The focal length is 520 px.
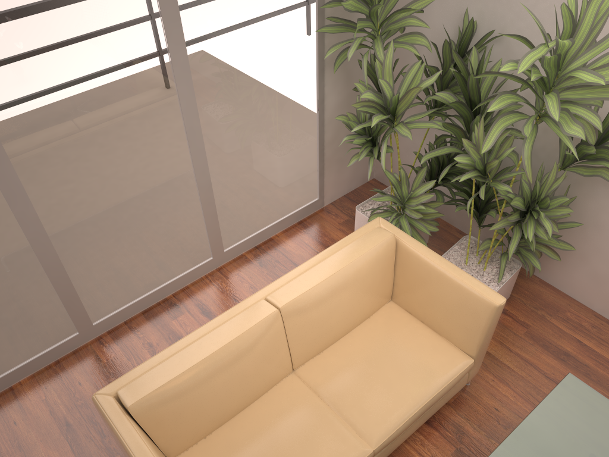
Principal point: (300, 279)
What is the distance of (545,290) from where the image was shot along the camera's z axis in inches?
143

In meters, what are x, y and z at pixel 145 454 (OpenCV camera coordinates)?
(-0.61, 0.68, 2.05)

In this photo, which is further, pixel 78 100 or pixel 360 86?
pixel 360 86

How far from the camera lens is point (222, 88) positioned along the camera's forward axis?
3.04 metres

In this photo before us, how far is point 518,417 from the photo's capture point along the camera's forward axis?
2977 mm

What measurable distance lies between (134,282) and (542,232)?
2454 mm

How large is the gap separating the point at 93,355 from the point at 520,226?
110 inches

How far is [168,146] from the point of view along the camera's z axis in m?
3.01

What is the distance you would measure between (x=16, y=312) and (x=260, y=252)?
5.56ft

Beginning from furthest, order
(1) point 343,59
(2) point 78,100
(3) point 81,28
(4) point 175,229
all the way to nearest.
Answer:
(4) point 175,229 → (1) point 343,59 → (2) point 78,100 → (3) point 81,28

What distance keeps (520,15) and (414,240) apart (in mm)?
1388

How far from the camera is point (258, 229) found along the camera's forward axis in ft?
12.9

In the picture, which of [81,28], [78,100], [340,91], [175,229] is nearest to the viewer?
[81,28]

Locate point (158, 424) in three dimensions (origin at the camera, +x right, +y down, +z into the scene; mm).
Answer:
(-617, 629, 2276)

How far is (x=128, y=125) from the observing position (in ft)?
9.12

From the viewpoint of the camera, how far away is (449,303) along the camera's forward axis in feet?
9.01

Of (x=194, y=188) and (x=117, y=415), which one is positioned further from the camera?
(x=194, y=188)

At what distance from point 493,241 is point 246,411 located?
5.84ft

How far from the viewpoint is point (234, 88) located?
3.09m

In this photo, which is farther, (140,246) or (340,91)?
(340,91)

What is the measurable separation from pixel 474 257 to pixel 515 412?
3.37ft

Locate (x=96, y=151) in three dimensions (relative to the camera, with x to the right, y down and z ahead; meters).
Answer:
(-1.06, -0.67, 2.74)

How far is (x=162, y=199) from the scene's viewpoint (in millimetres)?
3194
